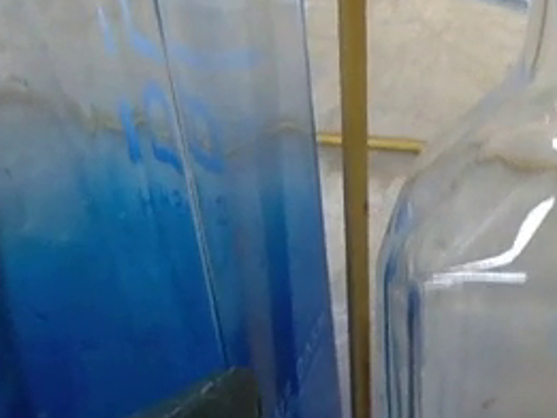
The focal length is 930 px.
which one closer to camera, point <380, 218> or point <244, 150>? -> point <244, 150>
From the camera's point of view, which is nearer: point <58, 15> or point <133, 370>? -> point <58, 15>
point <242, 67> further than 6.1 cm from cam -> yes
